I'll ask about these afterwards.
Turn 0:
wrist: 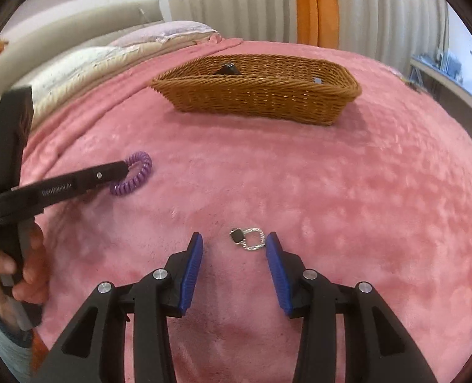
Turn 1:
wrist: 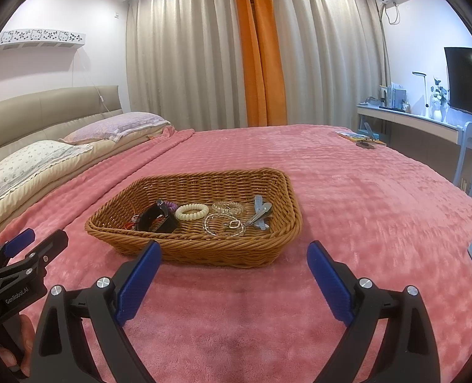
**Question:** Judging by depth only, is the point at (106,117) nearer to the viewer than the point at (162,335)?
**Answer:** No.

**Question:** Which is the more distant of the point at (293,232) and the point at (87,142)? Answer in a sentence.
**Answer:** That's the point at (87,142).

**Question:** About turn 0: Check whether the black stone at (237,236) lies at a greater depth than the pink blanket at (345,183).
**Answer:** No.

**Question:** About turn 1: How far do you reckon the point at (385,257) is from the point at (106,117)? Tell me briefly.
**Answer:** Close to 187.7 cm.

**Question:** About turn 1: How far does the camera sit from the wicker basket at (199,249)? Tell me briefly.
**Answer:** Roughly 17.1 cm.

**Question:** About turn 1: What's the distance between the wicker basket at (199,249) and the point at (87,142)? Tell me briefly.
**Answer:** About 100.4 cm apart.

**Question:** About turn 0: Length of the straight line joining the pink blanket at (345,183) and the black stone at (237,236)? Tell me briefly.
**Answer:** Around 10.4 cm, point to point.

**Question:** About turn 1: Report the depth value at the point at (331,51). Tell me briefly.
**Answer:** Around 147.2 cm.

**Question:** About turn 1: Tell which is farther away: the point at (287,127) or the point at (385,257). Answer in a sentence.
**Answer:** It's the point at (287,127).

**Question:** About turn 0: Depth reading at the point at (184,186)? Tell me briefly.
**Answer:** Somewhere near 16.2 cm.

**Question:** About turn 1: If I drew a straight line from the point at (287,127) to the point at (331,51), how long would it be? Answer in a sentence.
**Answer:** I'd say 134.8 cm.

